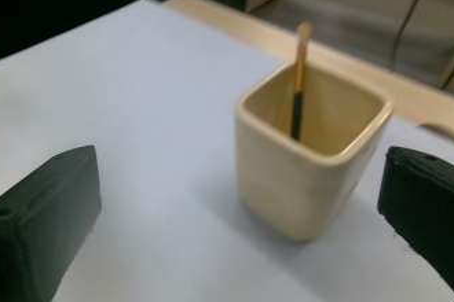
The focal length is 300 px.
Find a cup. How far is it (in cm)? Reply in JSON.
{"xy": [300, 175], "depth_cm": 18.0}
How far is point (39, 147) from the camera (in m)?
0.340
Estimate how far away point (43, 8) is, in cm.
89.3
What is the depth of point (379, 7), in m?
1.280
